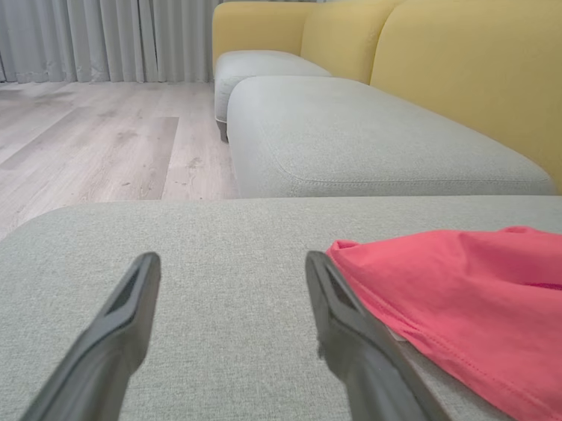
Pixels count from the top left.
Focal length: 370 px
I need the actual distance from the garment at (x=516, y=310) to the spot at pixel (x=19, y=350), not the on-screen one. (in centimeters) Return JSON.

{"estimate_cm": 33.6}

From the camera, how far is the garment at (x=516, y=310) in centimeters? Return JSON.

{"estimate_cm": 24.2}

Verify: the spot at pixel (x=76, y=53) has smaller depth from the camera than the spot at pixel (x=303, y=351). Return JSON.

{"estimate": false}

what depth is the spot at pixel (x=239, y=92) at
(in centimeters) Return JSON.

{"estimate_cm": 142.8}

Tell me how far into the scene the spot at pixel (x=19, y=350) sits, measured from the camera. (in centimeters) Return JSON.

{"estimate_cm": 23.0}

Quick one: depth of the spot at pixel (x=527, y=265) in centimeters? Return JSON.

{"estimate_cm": 27.1}

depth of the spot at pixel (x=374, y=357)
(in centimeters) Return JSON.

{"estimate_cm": 7.2}

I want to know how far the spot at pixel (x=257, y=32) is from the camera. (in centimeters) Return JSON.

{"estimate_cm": 276.5}

